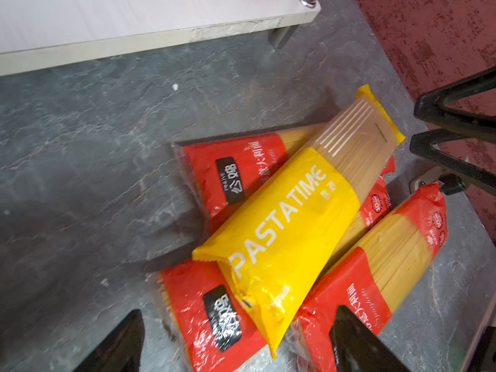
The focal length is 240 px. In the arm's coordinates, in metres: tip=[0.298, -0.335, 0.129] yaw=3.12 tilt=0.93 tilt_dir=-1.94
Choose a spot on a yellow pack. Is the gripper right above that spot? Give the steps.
Yellow pack: at (271, 247)
Where the gripper would land: (182, 307)
Error right in the image ≈ 0.059 m
Error up in the image ≈ 0.038 m
Image right, in the arm's axes = (cos(yaw), sin(yaw)) = (cos(3.12), sin(3.12)) = (-1.000, 0.022)
Image up, in the arm's axes = (-sin(yaw), cos(yaw)) = (-0.022, -1.000)
Move = error right · image right + error up · image up = 0.059 · (-1.000, 0.022) + 0.038 · (-0.022, -1.000) = (-0.060, -0.037) m
Target = tip + move = (0.298, -0.335) + (-0.060, -0.037) = (0.238, -0.372) m
Length of the move = √((-0.060)² + (-0.037)²) = 0.070 m
Lined up (within 0.02 m)? 0.070 ≥ 0.02, so no
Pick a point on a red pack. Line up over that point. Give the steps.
Red pack: at (223, 338)
Where the gripper would land: (182, 307)
Error right in the image ≈ 0.032 m
Error up in the image ≈ -0.021 m
Image right, in the arm's axes = (cos(yaw), sin(yaw)) = (cos(3.12), sin(3.12)) = (-1.000, 0.022)
Image up, in the arm's axes = (-sin(yaw), cos(yaw)) = (-0.022, -1.000)
Move = error right · image right + error up · image up = 0.032 · (-1.000, 0.022) + (-0.021) · (-0.022, -1.000) = (-0.032, 0.022) m
Target = tip + move = (0.298, -0.335) + (-0.032, 0.022) = (0.266, -0.313) m
Length of the move = √((-0.032)² + 0.022²) = 0.039 m
Lined up to begin with (within 0.02 m)? 0.039 ≥ 0.02, so no
